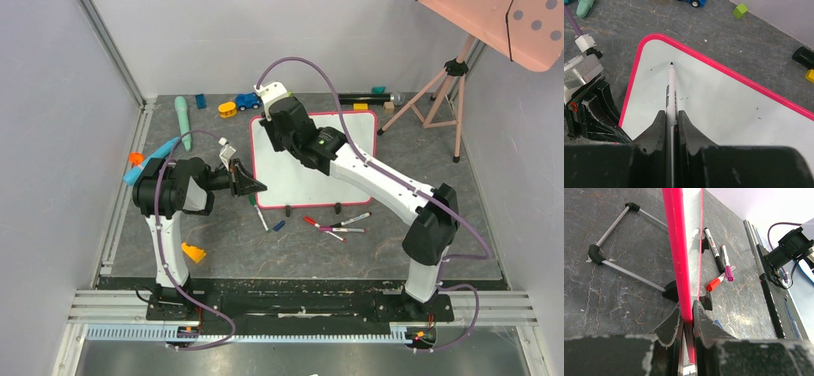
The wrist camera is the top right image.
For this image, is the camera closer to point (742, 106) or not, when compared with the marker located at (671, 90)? no
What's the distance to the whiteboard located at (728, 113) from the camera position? about 22.0 cm
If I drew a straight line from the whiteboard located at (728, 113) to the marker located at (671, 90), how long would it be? about 10.1 cm
